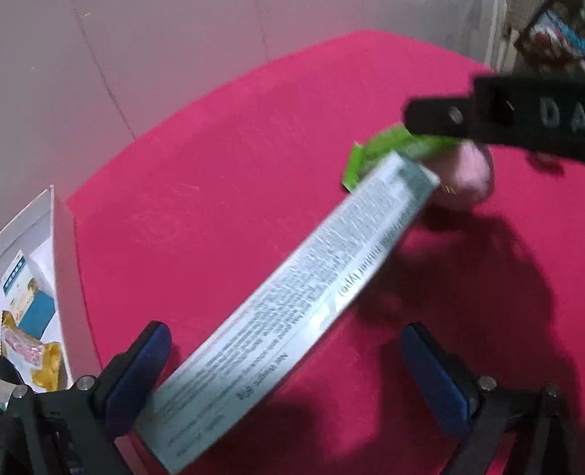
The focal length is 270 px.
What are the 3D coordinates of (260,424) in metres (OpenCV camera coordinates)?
(-0.014, 0.087, 0.105)

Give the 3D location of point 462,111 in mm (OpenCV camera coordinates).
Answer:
(66, -49, 83)

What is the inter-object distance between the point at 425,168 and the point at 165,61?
263 mm

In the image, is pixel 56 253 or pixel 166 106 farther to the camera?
pixel 166 106

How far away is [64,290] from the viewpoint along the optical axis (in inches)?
4.70

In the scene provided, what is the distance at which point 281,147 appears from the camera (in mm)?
205

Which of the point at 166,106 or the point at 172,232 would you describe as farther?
the point at 166,106

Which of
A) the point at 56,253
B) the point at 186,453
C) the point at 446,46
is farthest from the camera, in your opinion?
the point at 446,46

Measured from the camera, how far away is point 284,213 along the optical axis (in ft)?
0.56

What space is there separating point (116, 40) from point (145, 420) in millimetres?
289

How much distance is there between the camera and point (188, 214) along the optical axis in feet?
0.58

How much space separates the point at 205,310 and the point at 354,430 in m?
0.10

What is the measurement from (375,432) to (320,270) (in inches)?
3.22

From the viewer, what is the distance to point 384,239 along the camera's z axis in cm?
10.6

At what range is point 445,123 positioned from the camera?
93 mm

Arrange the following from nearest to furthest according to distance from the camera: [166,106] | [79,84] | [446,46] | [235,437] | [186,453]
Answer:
[186,453] < [235,437] < [79,84] < [166,106] < [446,46]

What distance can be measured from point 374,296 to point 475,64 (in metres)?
0.43

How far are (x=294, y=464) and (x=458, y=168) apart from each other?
0.566ft

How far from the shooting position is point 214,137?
224mm

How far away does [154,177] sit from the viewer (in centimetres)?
20.5

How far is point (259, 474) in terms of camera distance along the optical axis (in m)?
0.09

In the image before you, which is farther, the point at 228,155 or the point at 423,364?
the point at 228,155

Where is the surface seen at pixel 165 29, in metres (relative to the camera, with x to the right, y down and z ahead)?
(-0.124, -0.210, 0.193)
